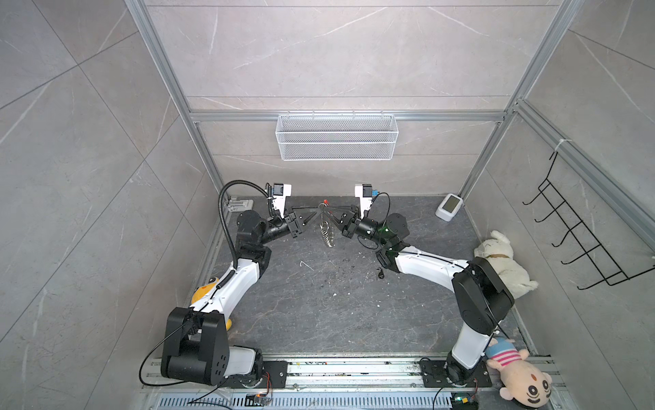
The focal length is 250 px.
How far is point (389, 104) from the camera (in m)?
0.923
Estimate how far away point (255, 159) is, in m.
1.103
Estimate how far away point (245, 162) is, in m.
1.118
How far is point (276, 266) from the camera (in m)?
0.989
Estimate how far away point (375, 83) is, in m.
0.859
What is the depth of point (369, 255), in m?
1.025
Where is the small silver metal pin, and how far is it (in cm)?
(301, 261), 100.2 cm
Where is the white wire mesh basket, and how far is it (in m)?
(297, 140), 0.963 m
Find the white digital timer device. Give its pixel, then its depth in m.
(447, 210), 1.130 m
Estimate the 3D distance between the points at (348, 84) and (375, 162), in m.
0.359
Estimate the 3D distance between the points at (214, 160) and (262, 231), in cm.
66.5
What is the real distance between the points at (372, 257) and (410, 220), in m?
0.279
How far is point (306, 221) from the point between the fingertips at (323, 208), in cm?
6.5
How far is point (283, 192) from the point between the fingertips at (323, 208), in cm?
11.9
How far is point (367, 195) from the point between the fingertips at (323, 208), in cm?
12.7
